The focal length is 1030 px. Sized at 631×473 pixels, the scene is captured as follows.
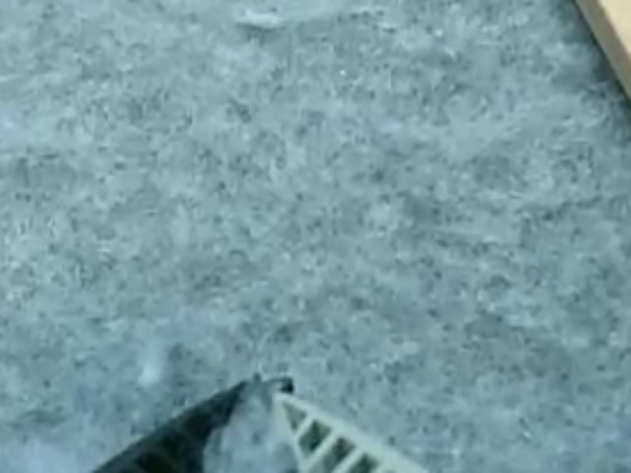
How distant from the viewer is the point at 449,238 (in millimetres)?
154

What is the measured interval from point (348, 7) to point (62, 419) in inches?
3.06

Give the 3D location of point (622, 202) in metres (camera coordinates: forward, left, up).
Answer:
(0.152, -0.045, 0.005)

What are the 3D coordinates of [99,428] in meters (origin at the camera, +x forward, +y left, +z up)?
(0.153, 0.032, -0.029)

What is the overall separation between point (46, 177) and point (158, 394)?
4.0 centimetres

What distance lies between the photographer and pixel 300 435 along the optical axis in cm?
12.2

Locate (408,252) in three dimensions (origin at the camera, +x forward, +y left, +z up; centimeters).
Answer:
(15.4, -1.4, -0.2)

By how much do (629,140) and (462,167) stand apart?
0.025 meters

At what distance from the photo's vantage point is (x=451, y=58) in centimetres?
16.0

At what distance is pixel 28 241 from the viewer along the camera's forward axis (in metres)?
0.162

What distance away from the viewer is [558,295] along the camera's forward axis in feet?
0.491

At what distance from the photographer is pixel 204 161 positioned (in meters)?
0.161

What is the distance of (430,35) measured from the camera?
0.530ft

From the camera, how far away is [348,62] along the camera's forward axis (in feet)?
0.532

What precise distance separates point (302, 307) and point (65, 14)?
0.063m

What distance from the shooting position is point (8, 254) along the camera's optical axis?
6.38 inches

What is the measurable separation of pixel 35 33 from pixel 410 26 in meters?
0.061
